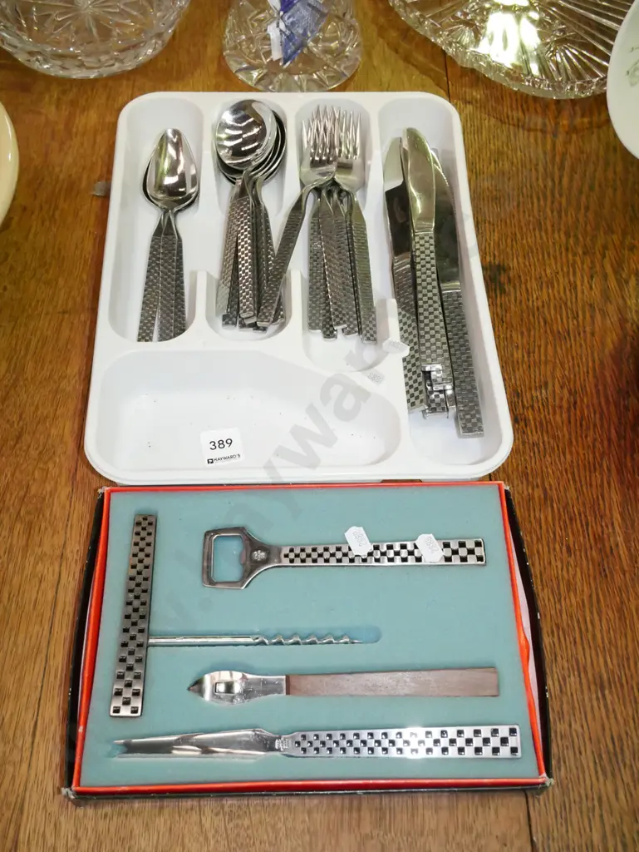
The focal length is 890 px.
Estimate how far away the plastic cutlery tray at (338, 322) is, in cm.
60.8
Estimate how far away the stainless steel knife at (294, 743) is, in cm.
45.1
